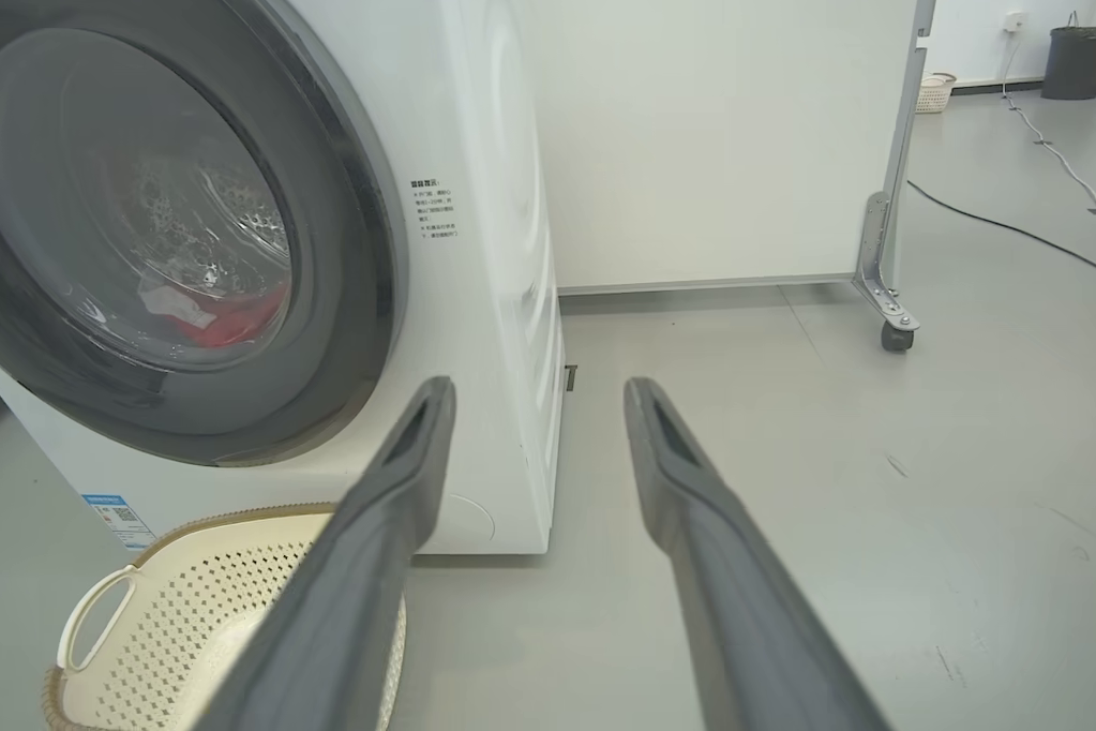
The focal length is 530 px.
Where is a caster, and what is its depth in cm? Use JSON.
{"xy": [897, 338], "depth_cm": 90.6}
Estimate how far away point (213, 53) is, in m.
0.341
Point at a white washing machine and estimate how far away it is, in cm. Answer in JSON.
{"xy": [197, 150], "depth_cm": 45.1}
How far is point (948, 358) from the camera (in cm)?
89.1
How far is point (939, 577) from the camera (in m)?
0.575
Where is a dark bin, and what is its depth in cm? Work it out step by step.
Location: (1082, 43)
Edges: (1076, 99), (1087, 27)
Size in the image = sqrt((1087 - 1076)^2 + (99 - 27)^2) = 73 px
Real size: about 28.0 cm
Distance from the camera = focal length * real size / size in the image = 530 * 28.0 / 73 = 203.3 cm
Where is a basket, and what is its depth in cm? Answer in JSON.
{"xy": [206, 579], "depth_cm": 60.3}
